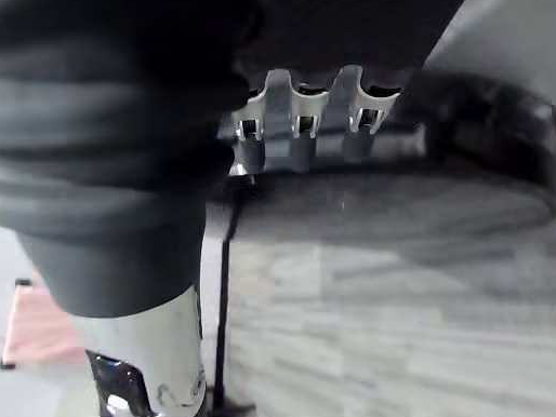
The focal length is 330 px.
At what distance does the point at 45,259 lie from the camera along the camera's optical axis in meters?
0.06

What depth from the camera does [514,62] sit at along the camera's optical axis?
0.687ft

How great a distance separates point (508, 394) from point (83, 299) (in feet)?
2.66

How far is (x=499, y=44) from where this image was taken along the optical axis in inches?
8.23

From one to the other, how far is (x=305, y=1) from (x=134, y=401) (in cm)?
9.3

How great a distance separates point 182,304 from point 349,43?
0.218 ft

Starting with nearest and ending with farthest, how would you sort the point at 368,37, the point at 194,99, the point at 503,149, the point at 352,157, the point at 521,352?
1. the point at 194,99
2. the point at 368,37
3. the point at 352,157
4. the point at 503,149
5. the point at 521,352

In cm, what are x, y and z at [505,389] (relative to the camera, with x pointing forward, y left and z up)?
(62.0, -44.3, -35.3)

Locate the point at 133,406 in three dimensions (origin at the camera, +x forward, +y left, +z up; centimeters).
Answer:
(7.6, 3.6, -5.0)

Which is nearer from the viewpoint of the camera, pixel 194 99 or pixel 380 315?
pixel 194 99

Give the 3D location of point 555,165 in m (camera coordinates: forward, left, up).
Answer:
(0.206, -0.168, 0.025)

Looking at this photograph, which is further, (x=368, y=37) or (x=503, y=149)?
(x=503, y=149)

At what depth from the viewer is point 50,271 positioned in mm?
59

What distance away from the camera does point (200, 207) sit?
0.06 m

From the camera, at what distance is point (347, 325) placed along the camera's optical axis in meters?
0.94

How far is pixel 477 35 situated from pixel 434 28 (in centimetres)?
17.5

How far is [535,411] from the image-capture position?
574 mm

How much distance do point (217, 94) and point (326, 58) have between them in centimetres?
3.2

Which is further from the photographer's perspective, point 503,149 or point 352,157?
point 503,149

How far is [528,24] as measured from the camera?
19.6 centimetres

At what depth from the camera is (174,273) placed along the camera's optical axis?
6.5 centimetres

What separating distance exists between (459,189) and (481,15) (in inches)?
5.33

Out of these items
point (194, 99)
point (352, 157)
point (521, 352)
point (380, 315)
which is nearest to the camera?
point (194, 99)
